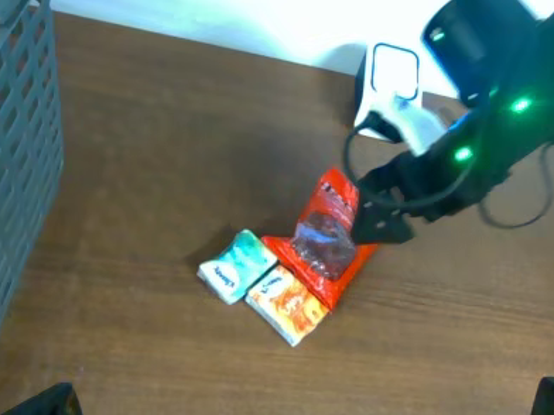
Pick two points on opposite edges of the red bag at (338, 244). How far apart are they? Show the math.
Real size ~ 9.3 cm
Edges: (304, 211), (361, 266)
Size in the image = sqrt((361 - 304)**2 + (266 - 211)**2) = 79 px
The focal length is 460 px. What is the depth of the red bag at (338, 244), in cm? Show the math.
Distance = focal length * real size / size in the image = 460 * 9.3 / 79 = 54.2 cm
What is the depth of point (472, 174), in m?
0.370
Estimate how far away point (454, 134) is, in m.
0.372
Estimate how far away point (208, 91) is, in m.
0.655
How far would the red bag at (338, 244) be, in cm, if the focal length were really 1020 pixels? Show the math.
Distance = focal length * real size / size in the image = 1020 * 9.3 / 79 = 120.1 cm
